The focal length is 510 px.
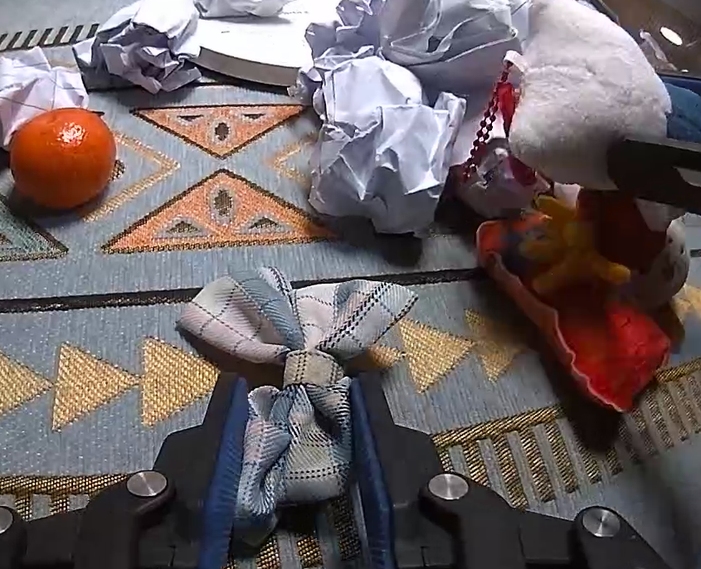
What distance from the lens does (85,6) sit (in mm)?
274

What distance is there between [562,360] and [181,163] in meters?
0.161

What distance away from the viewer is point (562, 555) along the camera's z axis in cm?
7.0

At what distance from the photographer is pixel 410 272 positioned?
184 mm

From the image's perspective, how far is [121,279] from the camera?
0.155m

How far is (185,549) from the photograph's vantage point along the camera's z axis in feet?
0.218

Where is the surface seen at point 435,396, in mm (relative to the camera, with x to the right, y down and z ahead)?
(27, 35, 154)

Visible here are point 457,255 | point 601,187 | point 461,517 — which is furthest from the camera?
point 457,255

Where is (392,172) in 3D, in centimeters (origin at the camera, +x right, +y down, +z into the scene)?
(1.4, -3.6, 16.4)

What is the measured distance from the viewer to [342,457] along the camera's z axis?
0.405 ft

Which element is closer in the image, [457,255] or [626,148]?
[626,148]

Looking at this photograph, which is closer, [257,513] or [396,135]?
[257,513]

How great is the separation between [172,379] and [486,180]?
0.128 metres

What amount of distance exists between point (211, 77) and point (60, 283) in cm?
14.3

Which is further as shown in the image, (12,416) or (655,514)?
(655,514)

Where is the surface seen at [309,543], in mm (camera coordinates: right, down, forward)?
(-9, 66, 118)

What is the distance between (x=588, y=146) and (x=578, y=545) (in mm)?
104

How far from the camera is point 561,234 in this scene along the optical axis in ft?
0.531

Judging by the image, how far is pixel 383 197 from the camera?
17.1 cm

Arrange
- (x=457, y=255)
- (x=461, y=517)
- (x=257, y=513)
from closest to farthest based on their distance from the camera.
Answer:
(x=461, y=517) < (x=257, y=513) < (x=457, y=255)

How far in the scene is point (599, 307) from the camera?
0.163 meters

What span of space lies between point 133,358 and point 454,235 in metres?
0.129

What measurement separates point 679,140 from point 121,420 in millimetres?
172
